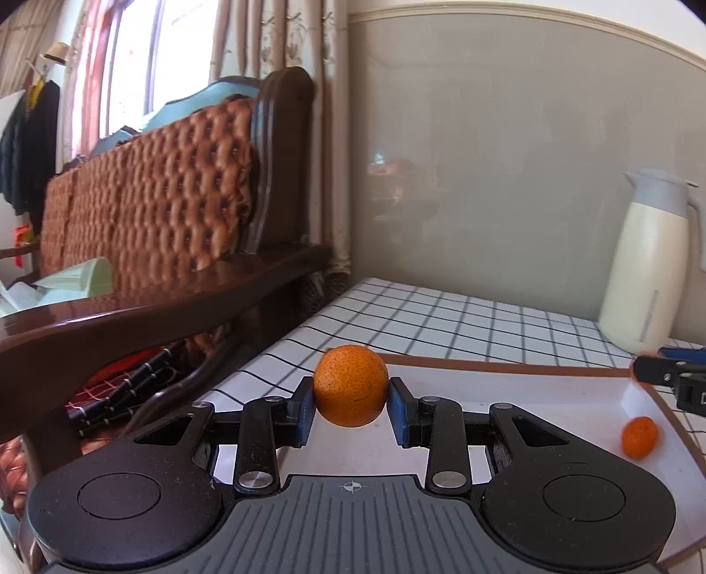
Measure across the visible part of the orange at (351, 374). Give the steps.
Real span ≈ 3.7 cm
Endpoints: (351, 345), (351, 427)
Apparent span = 427 − 345 = 82 px
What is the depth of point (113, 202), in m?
0.71
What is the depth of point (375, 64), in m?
0.53
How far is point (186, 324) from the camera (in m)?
0.33
